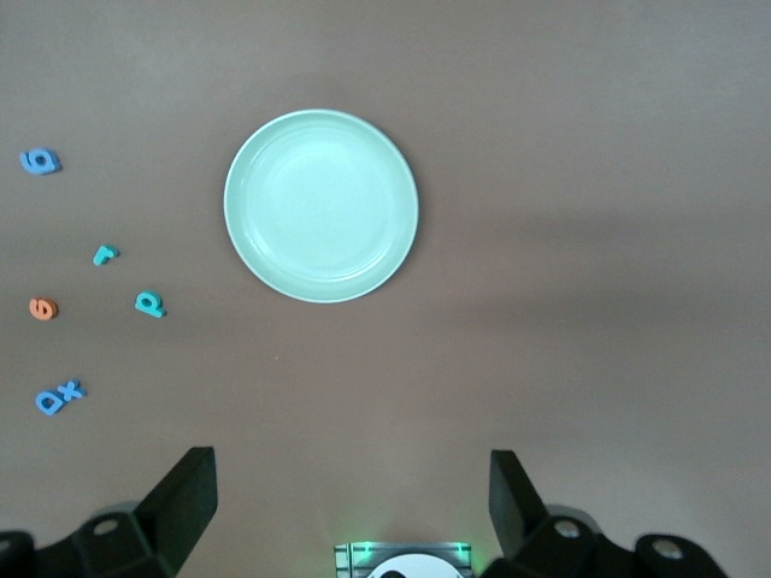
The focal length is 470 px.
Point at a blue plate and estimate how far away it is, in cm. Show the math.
Position in the image: (322, 195)
Endpoints: (224, 205), (417, 205)
Apparent span = 417 - 224 = 193 px
Physical span ~ 19.7 cm
Distance from the camera = focal length * physical span / apparent span = 470 * 19.7 / 193 = 48.0 cm
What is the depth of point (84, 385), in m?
0.58
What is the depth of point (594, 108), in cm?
46.5
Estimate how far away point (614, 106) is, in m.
0.47
